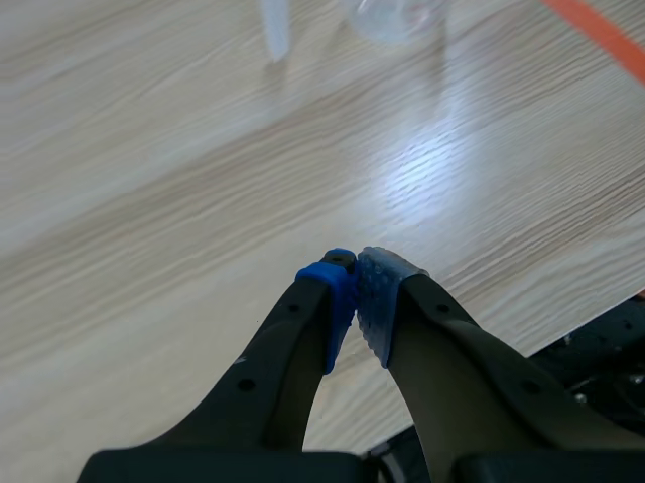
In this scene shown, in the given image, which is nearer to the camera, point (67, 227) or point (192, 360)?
point (192, 360)

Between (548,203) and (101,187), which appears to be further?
(101,187)

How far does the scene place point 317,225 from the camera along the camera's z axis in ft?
0.76

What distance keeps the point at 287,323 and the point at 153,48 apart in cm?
30.7

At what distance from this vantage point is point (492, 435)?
0.222 feet

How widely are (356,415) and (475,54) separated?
0.24 m

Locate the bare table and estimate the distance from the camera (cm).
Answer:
(150,201), 25.3 cm

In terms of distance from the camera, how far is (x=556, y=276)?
0.672 feet

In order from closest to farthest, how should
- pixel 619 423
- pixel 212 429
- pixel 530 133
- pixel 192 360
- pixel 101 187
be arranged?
pixel 212 429, pixel 192 360, pixel 530 133, pixel 101 187, pixel 619 423

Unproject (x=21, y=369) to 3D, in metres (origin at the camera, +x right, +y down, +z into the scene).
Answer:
(-0.172, 0.068, 0.222)

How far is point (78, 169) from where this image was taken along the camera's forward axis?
0.27m

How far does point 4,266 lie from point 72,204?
0.06m

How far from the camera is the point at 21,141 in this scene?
28.6 cm

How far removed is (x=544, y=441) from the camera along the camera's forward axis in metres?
0.06

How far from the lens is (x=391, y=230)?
22.6 centimetres

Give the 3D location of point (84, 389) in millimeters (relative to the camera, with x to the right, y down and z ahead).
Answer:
(-131, 76, 214)

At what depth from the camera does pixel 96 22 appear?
1.070 feet

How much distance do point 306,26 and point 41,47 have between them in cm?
22.1
